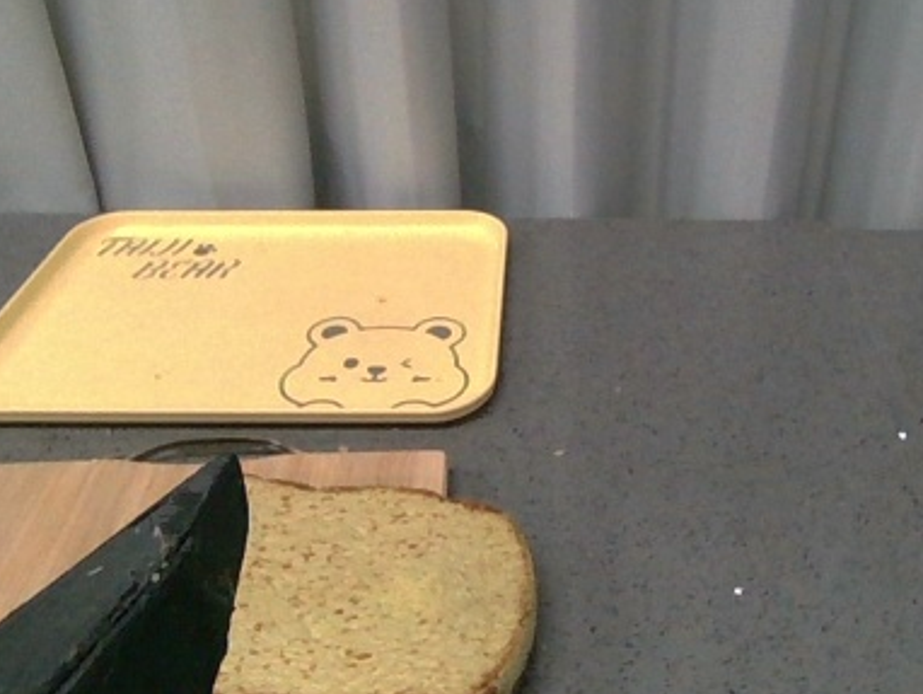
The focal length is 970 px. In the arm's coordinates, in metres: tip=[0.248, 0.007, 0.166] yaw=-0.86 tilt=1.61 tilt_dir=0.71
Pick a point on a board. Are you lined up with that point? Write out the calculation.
Board: at (32, 530)
Where the gripper would land, going straight down: below the image
Error right in the image ≈ -0.244 m
Error up in the image ≈ 0.246 m
Image right, in the arm's axes = (cos(yaw), sin(yaw)) = (cos(-0.86), sin(-0.86)) = (0.652, -0.758)
Image up, in the arm's axes = (-sin(yaw), cos(yaw)) = (0.758, 0.652)
Move = error right * image right + error up * image up = -0.244 * (0.652, -0.758) + 0.246 * (0.758, 0.652) = (0.027, 0.345) m
Target = tip + move = (0.248, 0.007) + (0.027, 0.345) = (0.275, 0.352) m
Distance to move = sqrt(0.027^2 + 0.345^2) = 0.346 m
Lined up (within 0.02 m)? 0.346 >= 0.02, so no
